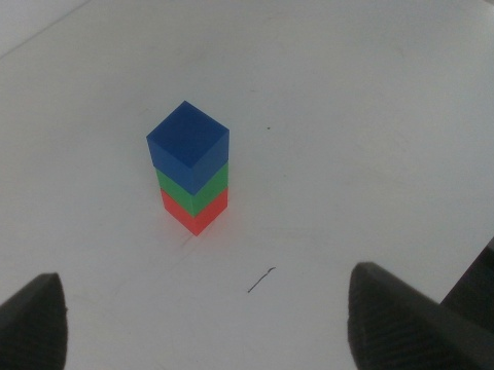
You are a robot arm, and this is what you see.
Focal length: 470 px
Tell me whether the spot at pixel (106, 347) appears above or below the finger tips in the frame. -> The spot at pixel (106, 347) appears below the finger tips in the frame.
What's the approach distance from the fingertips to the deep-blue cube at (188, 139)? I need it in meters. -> The axial distance from the jaws to the deep-blue cube at (188, 139) is 0.276 m.
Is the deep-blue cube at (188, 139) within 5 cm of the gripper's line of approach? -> Yes
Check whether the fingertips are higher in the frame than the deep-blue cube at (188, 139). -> No.
